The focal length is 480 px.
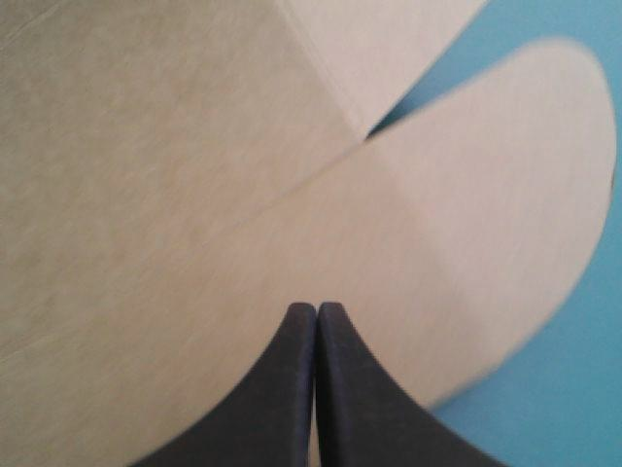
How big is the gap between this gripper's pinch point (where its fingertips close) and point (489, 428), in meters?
0.133

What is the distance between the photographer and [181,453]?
60 millimetres

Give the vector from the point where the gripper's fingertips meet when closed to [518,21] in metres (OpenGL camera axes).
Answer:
(0.129, 0.150, -0.180)

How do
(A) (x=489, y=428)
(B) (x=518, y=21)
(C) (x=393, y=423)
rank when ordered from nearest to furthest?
1. (C) (x=393, y=423)
2. (A) (x=489, y=428)
3. (B) (x=518, y=21)

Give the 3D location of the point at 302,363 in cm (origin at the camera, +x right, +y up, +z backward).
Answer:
(-0.1, -2.8, -8.9)

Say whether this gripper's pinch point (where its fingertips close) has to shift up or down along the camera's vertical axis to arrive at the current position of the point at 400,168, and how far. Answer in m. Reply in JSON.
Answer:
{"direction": "up", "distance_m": 0.052}

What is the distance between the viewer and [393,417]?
72 millimetres

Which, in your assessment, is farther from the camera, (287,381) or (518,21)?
(518,21)

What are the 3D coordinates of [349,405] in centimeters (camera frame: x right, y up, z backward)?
(0.6, -3.0, -7.5)

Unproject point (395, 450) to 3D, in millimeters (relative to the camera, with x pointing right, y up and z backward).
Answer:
(11, -31, -63)

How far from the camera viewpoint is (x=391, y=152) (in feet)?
0.746

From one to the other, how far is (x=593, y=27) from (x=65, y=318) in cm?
33.3

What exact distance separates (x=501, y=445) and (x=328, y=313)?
14.7 cm

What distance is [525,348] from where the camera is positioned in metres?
0.223

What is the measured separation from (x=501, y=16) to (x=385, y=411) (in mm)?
298

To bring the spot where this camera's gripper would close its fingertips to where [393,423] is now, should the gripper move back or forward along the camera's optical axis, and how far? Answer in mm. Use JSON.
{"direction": "back", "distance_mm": 52}

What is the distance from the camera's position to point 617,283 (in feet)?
0.761

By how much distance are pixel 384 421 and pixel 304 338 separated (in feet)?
0.099

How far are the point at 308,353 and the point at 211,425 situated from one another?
1.11 inches

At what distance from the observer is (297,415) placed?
0.072 m

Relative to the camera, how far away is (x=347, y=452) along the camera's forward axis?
0.062 m

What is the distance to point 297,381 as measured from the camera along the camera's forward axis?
0.270ft

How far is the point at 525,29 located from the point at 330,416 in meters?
0.295

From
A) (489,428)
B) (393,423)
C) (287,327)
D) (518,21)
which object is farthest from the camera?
(518,21)

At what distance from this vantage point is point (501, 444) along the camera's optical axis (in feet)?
0.682

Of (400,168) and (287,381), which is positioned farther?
(400,168)

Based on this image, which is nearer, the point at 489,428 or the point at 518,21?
the point at 489,428
